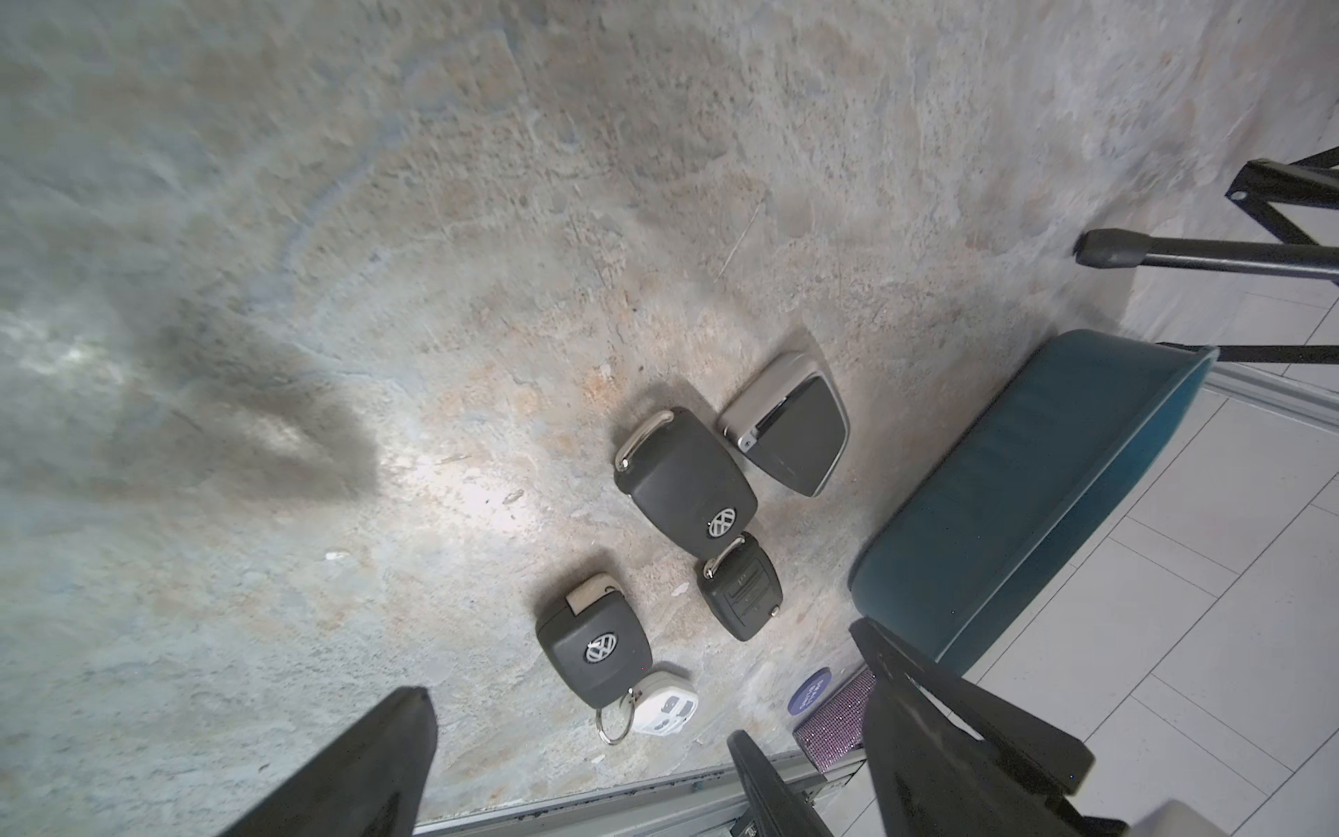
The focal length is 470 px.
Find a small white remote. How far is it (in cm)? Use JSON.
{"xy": [667, 699], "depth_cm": 22.5}
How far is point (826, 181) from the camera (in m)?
0.139
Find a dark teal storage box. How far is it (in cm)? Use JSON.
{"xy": [1071, 434], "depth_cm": 25.5}
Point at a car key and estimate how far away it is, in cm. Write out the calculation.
Pixel: (676, 472)
Edge pixels: (649, 520), (723, 445)
Size in pixels = √((723 − 649)² + (520 − 445)²) = 105 px
Physical size ≈ 3.2 cm
Distance from the camera = focal length × physical size / size in pixels = 470 × 3.2 / 105 = 14.3 cm
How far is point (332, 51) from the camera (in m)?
0.073
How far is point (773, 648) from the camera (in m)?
0.301
